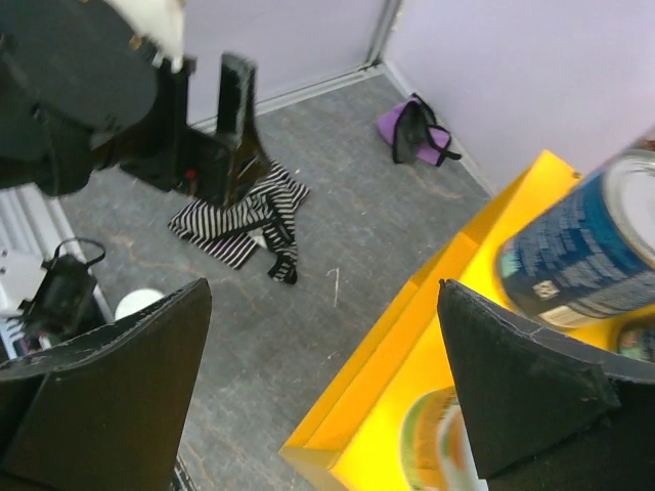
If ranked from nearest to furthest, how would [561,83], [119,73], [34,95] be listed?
1. [34,95]
2. [119,73]
3. [561,83]

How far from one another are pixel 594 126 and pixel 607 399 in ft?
2.24

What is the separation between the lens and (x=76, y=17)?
0.466 ft

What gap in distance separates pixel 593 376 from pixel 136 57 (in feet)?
0.60

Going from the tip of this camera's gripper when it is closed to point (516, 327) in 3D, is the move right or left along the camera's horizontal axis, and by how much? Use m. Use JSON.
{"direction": "right", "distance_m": 0.048}

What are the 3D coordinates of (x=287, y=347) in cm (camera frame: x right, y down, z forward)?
(-6.0, 15.0, 59.7)

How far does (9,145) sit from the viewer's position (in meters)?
0.16

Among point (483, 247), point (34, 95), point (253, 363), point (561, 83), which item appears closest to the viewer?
point (34, 95)

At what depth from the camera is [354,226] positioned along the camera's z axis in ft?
2.34

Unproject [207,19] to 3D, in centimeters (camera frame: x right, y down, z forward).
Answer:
(-19.4, -36.6, 63.9)

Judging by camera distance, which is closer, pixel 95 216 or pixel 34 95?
pixel 34 95

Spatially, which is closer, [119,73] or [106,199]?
[119,73]

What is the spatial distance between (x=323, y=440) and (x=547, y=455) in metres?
0.34

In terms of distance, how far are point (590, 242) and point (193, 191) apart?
0.25m

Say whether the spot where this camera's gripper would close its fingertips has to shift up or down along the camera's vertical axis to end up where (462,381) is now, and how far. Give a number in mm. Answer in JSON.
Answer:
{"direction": "down", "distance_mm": 25}

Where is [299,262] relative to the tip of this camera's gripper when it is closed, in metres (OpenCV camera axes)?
(-0.044, 0.009, 0.512)

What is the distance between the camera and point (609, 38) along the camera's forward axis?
54.4 centimetres

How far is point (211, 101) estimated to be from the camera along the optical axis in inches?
30.79

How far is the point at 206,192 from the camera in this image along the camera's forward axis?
0.28m

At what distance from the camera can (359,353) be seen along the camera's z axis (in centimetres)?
60.5

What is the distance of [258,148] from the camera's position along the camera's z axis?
310 millimetres

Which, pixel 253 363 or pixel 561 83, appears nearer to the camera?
pixel 253 363

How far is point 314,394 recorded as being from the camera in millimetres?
576

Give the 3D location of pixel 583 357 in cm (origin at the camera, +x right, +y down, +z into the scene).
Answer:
(5.1, 2.2, 7.8)

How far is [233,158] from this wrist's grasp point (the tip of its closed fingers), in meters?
0.15

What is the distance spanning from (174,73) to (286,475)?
501mm

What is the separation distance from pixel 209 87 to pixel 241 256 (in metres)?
0.35
